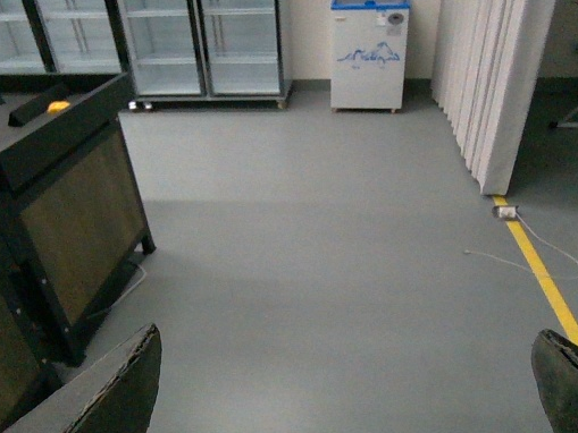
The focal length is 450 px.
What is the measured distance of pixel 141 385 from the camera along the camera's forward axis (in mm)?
88

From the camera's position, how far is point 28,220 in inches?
43.22

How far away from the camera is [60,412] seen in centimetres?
7.1

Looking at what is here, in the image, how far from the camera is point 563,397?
84 millimetres

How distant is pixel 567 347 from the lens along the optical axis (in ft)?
0.28

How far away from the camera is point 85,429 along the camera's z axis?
7.1 centimetres

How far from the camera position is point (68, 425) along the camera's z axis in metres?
0.07
